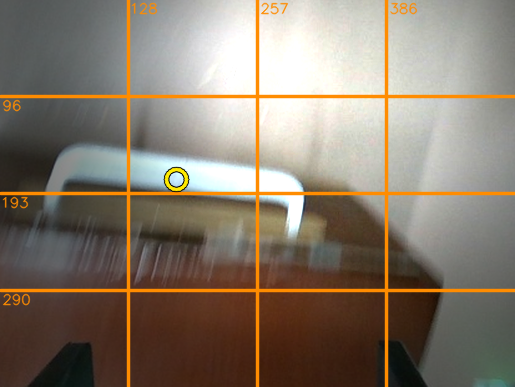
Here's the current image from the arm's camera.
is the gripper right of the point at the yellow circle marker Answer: yes
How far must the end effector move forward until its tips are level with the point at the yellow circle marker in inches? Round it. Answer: 7 inches
